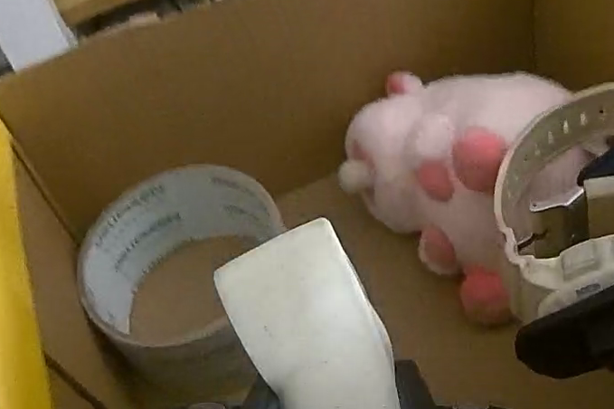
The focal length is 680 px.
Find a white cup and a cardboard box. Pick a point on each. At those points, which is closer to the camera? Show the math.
White cup: pixel (312, 324), depth ~ 12.6 cm
Cardboard box: pixel (253, 61), depth ~ 24.8 cm
Comparison: 12.6 < 24.8
Answer: white cup
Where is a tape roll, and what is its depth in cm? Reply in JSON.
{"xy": [176, 265], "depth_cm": 28.9}
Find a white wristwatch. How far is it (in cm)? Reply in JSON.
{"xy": [597, 215], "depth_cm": 17.4}
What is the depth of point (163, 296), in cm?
28.1
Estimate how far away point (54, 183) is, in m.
0.245
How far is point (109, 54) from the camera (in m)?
0.221
